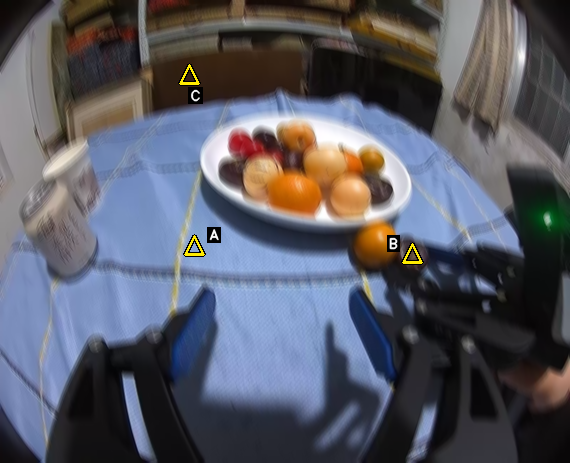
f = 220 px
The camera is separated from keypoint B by 17.2 cm.
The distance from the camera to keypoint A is 18.6 cm.
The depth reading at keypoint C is 85.6 cm.
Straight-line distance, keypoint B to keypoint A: 19.7 cm.
